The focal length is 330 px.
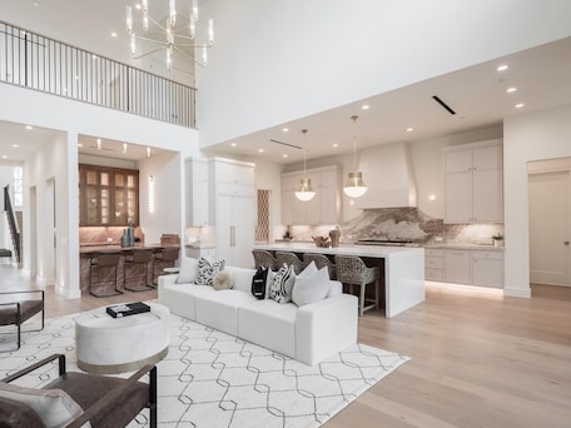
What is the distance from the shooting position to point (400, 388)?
9.18 feet

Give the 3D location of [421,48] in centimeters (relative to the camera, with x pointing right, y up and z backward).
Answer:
(176, 219, -471)

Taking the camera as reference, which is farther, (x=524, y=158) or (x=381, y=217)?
(x=381, y=217)

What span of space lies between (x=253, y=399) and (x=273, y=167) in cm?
825

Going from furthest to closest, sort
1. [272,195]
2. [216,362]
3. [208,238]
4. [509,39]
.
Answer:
[272,195] → [208,238] → [509,39] → [216,362]

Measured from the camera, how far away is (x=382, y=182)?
323 inches

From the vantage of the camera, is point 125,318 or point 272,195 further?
point 272,195

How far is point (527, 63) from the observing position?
4.38m

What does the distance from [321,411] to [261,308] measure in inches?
55.6

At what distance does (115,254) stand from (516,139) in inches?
306

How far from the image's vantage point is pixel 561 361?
350 cm

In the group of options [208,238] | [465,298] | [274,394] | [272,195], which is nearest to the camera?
[274,394]

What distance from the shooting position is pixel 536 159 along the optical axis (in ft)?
20.7

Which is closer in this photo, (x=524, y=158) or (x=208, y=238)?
(x=524, y=158)

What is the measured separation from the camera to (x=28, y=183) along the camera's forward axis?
26.7 ft

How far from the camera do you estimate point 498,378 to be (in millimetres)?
3070

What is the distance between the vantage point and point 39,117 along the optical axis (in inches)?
212

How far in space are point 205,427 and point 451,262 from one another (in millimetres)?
6260

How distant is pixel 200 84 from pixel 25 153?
4581 mm

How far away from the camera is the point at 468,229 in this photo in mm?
7555

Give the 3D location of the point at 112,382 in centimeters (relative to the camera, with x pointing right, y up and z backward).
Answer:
(-107, -104, -191)

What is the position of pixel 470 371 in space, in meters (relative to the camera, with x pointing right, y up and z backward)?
(1.66, -1.44, -3.20)

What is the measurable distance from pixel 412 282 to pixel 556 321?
1.79 meters
